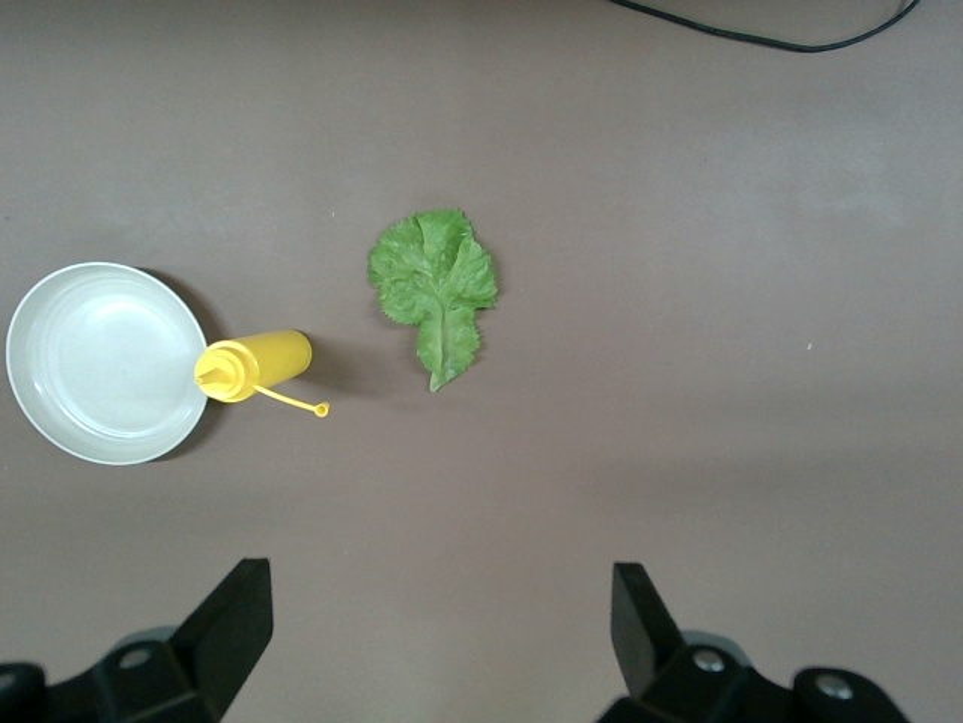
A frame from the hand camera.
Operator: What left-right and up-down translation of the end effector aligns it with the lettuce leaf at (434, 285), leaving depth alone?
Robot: 3.4 cm to the left / 8.8 cm up
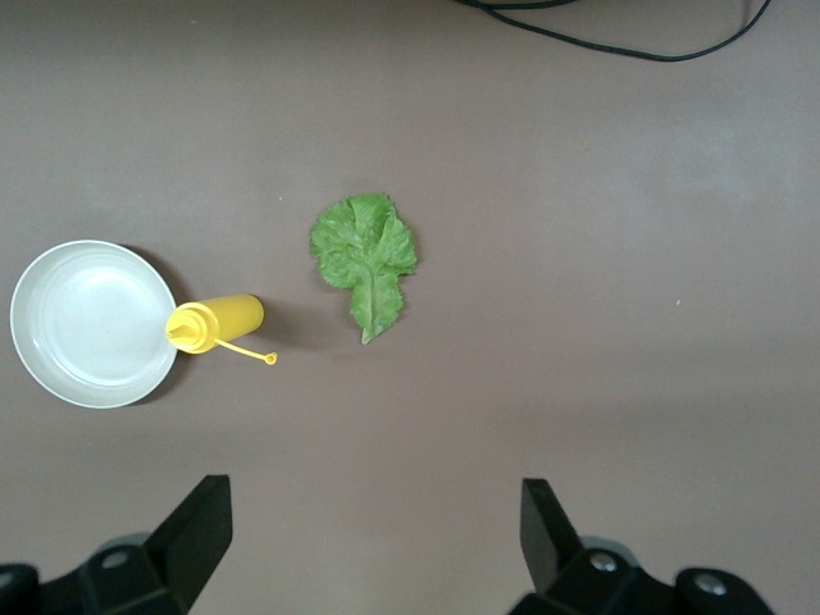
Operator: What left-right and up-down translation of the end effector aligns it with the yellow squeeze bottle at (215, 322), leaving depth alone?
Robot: 17.0 cm to the left / 1.3 cm up
